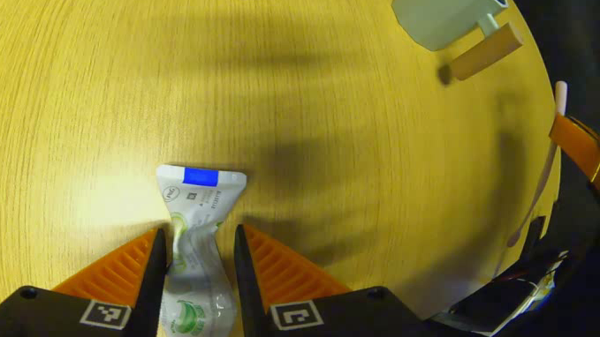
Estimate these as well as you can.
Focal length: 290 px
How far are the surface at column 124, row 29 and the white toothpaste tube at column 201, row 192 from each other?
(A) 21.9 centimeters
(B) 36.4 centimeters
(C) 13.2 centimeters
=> (C)
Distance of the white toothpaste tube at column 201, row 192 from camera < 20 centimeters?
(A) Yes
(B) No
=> (A)
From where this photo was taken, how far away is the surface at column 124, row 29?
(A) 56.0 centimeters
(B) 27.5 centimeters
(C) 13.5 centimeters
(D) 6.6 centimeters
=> (C)
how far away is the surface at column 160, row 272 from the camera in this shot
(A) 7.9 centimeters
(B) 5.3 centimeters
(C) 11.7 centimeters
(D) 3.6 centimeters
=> (C)
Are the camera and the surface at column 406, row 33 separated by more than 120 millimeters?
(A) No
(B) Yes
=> (B)
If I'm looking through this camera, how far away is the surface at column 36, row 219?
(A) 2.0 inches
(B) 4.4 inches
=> (B)
